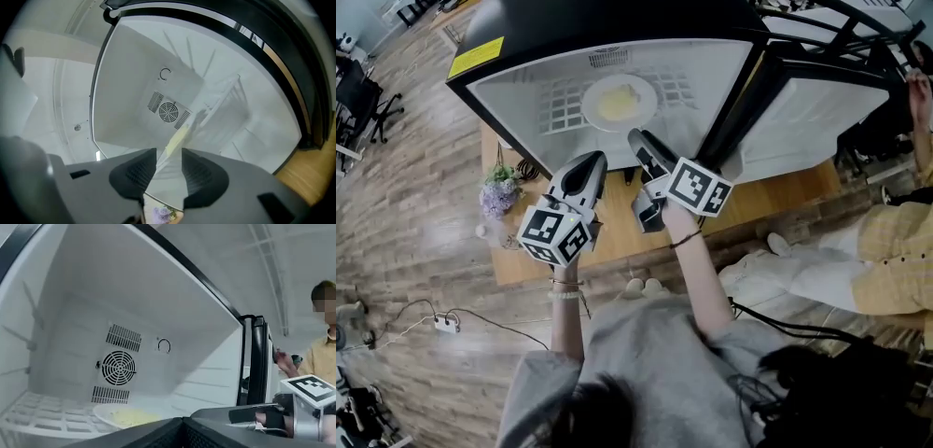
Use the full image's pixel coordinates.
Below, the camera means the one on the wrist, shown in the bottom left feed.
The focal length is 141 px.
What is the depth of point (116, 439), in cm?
7.2
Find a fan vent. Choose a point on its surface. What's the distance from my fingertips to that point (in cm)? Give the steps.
Where the fingertips would meet: pixel (188, 416), depth ≈ 11.0 cm
Fan vent: pixel (118, 366), depth ≈ 30.9 cm
Forward = object depth - fingertip depth = 30.9 - 11.0 = 19.9 cm
Right of the fingertips ≈ -14.6 cm
Down from the fingertips ≈ -1.9 cm
Total distance = sqrt(forward^2 + right^2 + down^2) = sqrt(19.9^2 + (-14.6)^2 + (-1.9)^2) = 24.8 cm
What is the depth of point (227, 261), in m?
2.342
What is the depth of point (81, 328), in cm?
25.6
